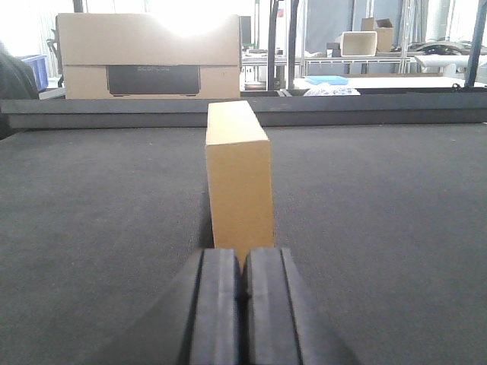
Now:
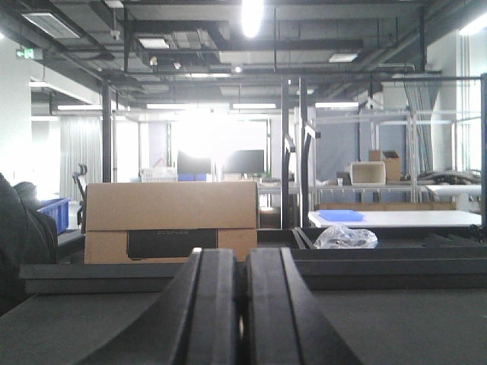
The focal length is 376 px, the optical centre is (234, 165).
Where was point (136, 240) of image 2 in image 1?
[116, 76]
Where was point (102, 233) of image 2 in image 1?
[80, 69]
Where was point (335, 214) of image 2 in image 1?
[322, 79]
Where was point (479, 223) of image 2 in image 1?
[462, 84]
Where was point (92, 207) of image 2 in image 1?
[65, 39]
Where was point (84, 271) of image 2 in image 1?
[67, 107]
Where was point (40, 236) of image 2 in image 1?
[17, 79]
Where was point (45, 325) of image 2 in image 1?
[32, 148]
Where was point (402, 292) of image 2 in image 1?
[377, 126]
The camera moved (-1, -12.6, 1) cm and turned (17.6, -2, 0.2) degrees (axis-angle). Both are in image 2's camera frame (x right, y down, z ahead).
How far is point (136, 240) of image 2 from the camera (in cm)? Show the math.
Same point in image 1: (116, 76)
Lens distortion: small
Without the rotation = (116, 76) rotated by (-17.6, 2, -0.2) degrees = (133, 194)
Parallax in y = 194 - 240 = -46 px
Pixels from centre = 194 - 165 = 29 px
Depth = (focal length × move down - pixels from centre × move ahead) / parallax = (376 × (-12.6) - 29 × 1) / (-46) = (-4737.6 - 29) / (-46) = -4766.6 / (-46) = 103.6 cm
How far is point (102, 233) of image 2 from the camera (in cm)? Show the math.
Same point in image 1: (80, 69)
Lens distortion: small
Without the rotation = (80, 69) rotated by (-17.6, 2, -0.2) degrees = (99, 188)
Parallax in y = 188 - 233 = -45 px
Pixels from centre = 188 - 165 = 23 px
Depth = (focal length × move down - pixels from centre × move ahead) / parallax = (376 × (-12.6) - 23 × 1) / (-45) = (-4737.6 - 23) / (-45) = -4760.6 / (-45) = 105.8 cm
